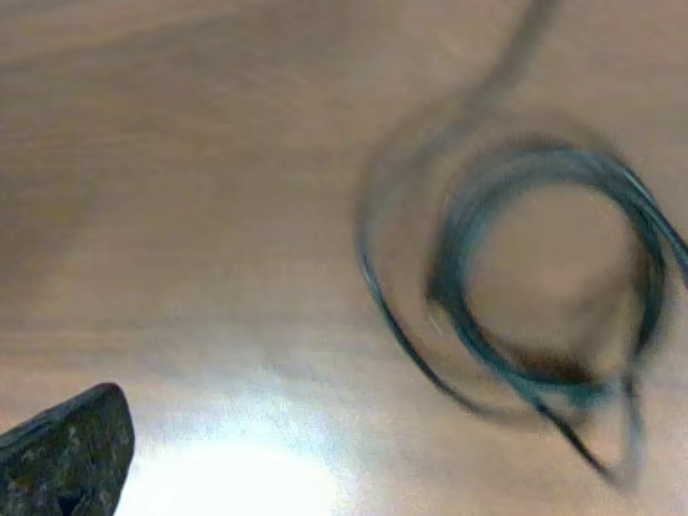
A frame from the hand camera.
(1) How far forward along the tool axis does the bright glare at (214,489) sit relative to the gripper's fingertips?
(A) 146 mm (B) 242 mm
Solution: (B) 242 mm
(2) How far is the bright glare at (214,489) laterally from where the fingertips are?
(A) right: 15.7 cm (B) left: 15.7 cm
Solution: (B) left: 15.7 cm
